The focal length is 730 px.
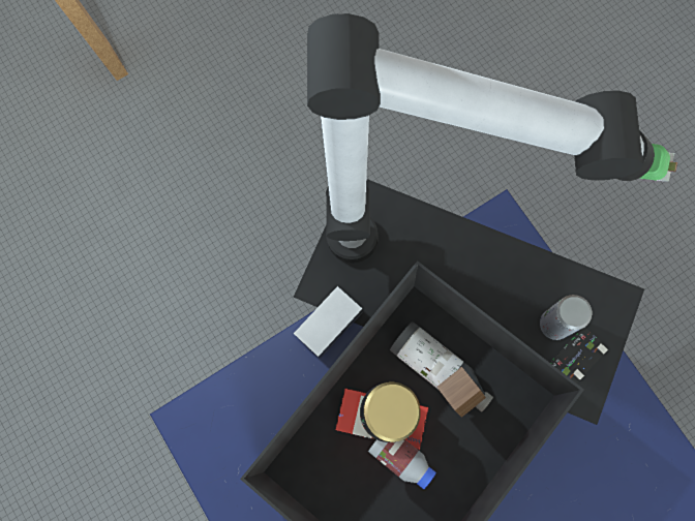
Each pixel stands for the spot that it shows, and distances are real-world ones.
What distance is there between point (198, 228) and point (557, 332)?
124.7cm

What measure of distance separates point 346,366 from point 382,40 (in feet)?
4.36

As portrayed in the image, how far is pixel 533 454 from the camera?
1012 millimetres

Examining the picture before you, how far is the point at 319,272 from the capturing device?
1262mm

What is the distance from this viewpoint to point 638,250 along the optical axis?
6.658 ft

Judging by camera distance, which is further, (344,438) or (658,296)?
(658,296)

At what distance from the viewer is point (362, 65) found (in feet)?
2.12

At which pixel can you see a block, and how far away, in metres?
(461,392), 1.081 metres

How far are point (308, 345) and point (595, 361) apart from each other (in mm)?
474

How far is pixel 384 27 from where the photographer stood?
7.311 ft

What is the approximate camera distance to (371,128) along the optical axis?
2155mm

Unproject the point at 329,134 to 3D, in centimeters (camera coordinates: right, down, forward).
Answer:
(-1.9, -13.3, 78.0)

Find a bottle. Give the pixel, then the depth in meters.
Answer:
[431,359], 1.156 meters

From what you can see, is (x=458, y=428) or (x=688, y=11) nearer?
(x=458, y=428)

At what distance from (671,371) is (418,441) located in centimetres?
112.8

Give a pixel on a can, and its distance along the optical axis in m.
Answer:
(390, 412), 1.053 m

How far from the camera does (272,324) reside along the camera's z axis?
2.04 metres

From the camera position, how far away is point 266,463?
3.731ft

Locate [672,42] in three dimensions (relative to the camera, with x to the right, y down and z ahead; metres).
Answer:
(0.974, -0.652, 2.167)

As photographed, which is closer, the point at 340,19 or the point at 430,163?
the point at 340,19
